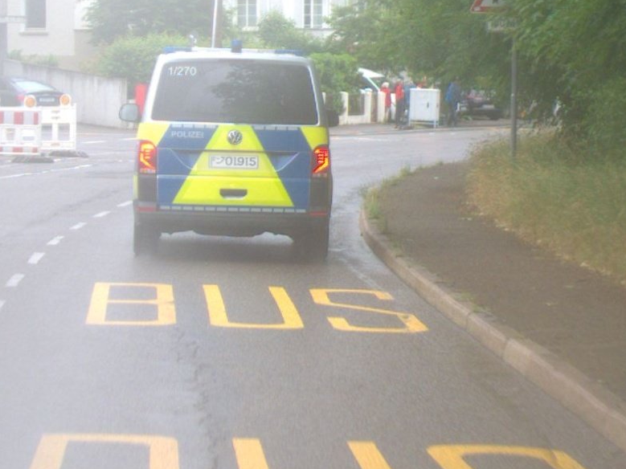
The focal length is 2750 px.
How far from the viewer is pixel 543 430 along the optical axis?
42.6 ft

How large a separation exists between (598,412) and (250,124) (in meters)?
11.3

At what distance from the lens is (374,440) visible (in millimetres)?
12654

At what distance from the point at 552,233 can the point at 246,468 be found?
16.7 metres

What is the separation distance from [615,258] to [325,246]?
2.81m

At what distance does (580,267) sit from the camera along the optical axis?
75.1ft

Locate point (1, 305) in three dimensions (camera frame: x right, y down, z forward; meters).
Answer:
(-2.23, 0.51, 19.63)

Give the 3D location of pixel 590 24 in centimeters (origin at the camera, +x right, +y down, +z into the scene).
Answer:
(261, -197, 2603)

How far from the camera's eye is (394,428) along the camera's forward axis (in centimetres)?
1301

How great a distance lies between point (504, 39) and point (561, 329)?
2154 cm

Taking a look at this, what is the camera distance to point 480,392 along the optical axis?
14752 millimetres

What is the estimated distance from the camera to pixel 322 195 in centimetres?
2472

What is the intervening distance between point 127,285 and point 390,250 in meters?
5.93

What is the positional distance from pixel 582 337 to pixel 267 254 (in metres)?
8.43

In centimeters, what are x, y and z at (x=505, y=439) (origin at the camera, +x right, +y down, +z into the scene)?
(89, 95, 1290)

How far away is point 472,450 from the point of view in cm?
1227

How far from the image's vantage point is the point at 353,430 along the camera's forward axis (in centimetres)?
1285

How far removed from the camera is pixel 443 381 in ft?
49.8
